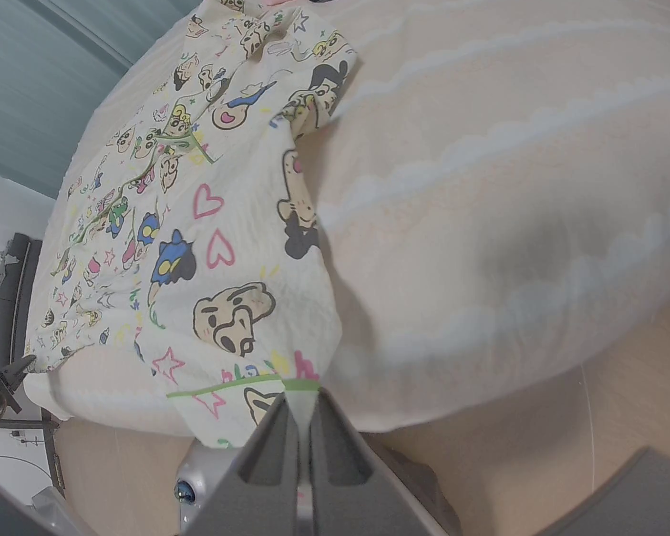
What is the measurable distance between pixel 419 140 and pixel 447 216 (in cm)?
4.6

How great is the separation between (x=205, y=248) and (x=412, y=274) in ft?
0.350

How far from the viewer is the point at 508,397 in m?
0.108

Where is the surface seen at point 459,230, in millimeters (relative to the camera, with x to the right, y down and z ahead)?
(56, -16, 105)

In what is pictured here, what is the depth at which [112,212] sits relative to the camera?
221mm

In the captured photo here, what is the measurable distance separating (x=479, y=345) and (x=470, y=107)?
0.402 ft

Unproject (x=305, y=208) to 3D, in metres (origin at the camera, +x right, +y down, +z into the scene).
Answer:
(-0.014, -0.029, 0.118)

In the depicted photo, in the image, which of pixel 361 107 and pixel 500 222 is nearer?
pixel 500 222

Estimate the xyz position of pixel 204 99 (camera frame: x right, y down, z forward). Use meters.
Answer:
(-0.134, -0.181, 0.206)

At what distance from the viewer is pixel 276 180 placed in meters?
0.118

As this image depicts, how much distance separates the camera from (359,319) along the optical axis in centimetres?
11.0

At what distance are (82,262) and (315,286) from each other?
0.353 meters

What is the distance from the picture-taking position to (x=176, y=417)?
141 millimetres

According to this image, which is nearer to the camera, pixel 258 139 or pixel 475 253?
pixel 475 253

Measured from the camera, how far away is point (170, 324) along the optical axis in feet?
0.373

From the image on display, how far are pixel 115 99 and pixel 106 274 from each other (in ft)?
3.006

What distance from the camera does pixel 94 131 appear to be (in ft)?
1.880

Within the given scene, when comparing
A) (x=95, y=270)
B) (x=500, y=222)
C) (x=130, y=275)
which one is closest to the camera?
(x=500, y=222)

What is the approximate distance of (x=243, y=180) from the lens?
0.121m

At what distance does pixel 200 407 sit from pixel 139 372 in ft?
0.284

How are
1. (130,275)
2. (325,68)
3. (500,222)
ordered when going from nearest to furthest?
(500,222) < (325,68) < (130,275)

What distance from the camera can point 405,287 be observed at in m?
0.107
